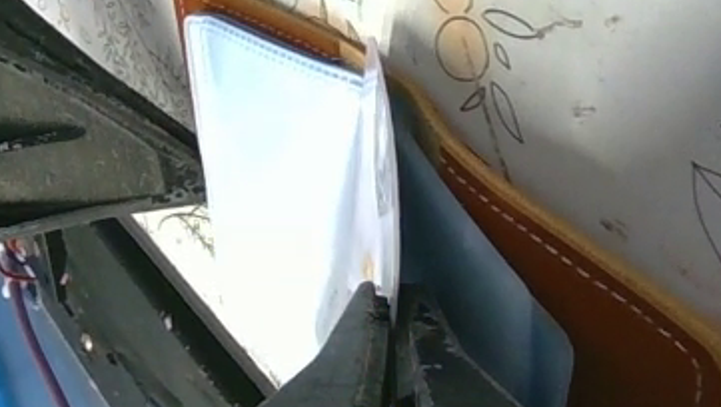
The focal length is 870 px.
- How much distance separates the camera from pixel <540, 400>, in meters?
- I'd say 0.138 meters.
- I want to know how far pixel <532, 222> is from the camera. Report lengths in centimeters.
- Around 13.7 centimeters.
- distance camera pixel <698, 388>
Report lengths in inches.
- Roughly 4.7 inches.
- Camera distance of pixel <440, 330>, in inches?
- That's 4.8 inches.
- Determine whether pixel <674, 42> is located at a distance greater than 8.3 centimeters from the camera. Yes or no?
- Yes.
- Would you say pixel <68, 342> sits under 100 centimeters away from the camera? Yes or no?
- Yes.
